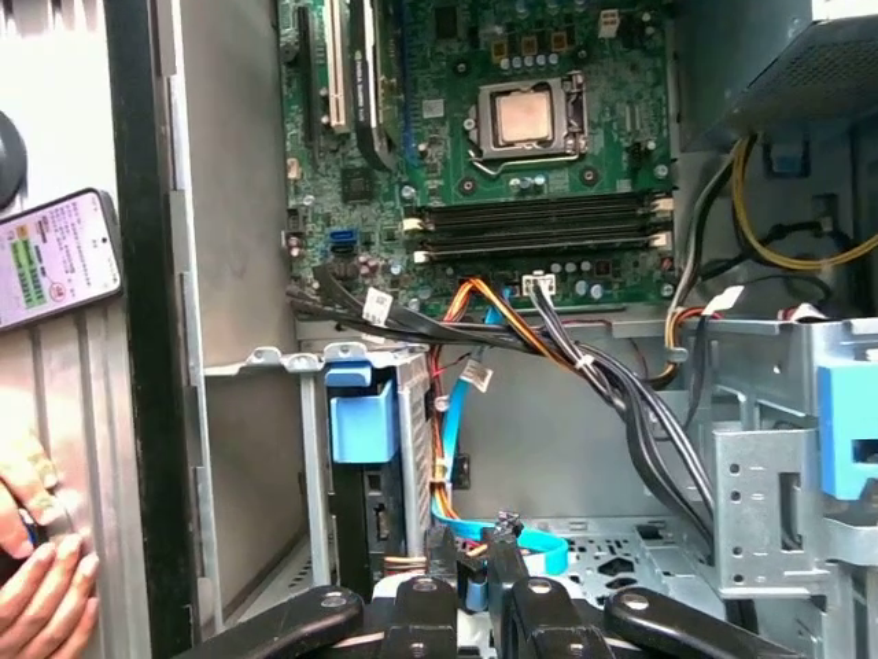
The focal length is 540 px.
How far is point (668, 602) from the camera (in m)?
0.11
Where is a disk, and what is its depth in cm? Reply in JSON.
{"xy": [373, 519], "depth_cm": 21.9}
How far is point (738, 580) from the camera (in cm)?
19.4
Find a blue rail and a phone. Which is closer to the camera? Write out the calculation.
Blue rail: at (362, 419), depth ~ 21.4 cm
Phone: at (54, 260), depth ~ 38.7 cm
Comparison: 21.4 < 38.7
Closer: blue rail
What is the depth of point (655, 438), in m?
0.26
